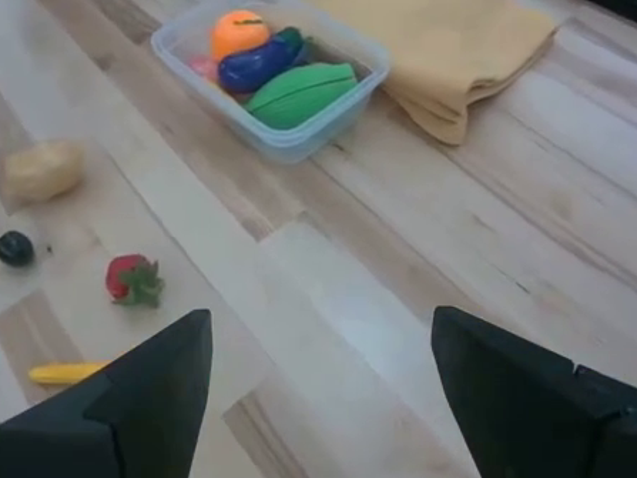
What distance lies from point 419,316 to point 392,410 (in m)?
0.06

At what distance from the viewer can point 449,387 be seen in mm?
99

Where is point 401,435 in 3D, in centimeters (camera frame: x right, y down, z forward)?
(4.6, 11.1, 26.4)

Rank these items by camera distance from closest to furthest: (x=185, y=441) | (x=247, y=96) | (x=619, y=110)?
(x=185, y=441) < (x=247, y=96) < (x=619, y=110)

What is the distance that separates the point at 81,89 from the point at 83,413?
437mm

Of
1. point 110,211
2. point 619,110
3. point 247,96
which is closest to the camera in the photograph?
point 110,211

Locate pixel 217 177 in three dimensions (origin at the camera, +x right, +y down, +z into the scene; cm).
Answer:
(-8.0, -4.8, 36.0)

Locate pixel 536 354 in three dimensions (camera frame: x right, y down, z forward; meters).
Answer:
(0.037, 0.020, 0.082)

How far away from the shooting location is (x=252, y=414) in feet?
0.88

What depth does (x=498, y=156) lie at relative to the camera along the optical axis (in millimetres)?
370

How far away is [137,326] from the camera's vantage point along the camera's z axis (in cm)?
29.6

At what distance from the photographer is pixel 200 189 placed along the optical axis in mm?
355

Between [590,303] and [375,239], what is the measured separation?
5.54 inches

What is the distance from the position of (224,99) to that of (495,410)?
298 millimetres

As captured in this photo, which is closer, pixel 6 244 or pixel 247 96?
pixel 6 244

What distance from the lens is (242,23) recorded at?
382mm

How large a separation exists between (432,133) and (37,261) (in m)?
0.31

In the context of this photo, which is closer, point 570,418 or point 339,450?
point 570,418

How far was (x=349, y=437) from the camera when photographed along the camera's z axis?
264 mm

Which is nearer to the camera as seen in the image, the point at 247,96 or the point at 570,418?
the point at 570,418

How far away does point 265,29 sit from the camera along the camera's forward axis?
0.38m

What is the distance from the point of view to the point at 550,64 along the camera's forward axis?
0.42 meters

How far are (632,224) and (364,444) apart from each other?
241mm
